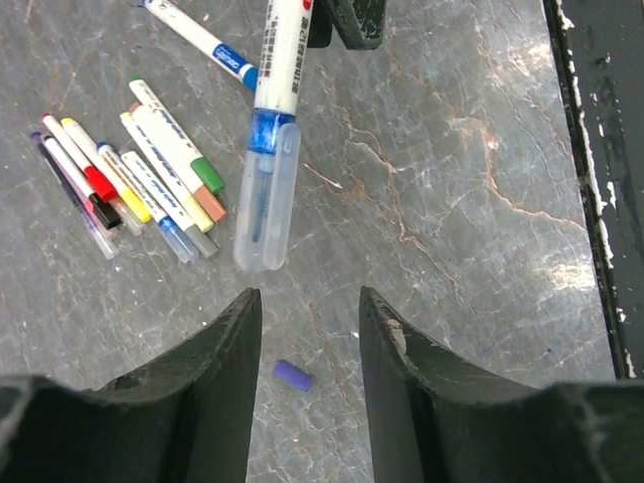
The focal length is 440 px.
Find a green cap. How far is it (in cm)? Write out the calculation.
Pixel: (202, 168)
Endpoints: (195, 159), (220, 190)
Apparent size = sqrt((220 - 195)**2 + (190 - 159)**2) = 40 px
Physical size ~ 3.2 cm
Depth = focal length * physical size / apparent size = 440 * 3.2 / 40 = 35.2 cm
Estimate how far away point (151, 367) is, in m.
0.084
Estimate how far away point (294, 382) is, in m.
0.333
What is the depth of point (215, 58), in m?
0.322
